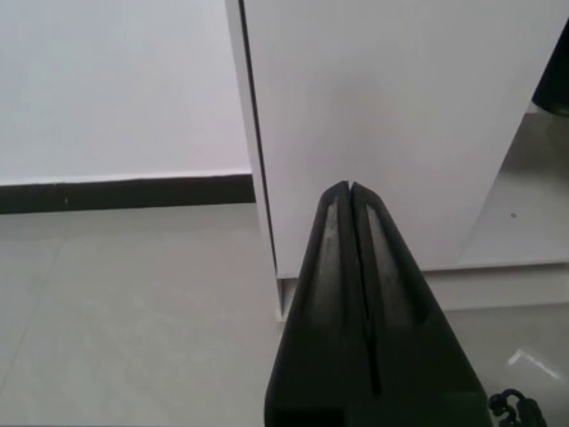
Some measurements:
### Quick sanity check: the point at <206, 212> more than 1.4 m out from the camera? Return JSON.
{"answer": false}

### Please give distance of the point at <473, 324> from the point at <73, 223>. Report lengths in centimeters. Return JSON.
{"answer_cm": 69.9}

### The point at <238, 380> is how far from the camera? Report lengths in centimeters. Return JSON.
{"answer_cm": 58.9}

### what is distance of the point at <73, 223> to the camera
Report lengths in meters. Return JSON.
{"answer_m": 0.769}

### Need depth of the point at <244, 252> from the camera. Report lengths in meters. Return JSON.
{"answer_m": 0.713}

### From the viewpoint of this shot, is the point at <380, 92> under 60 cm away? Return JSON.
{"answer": true}

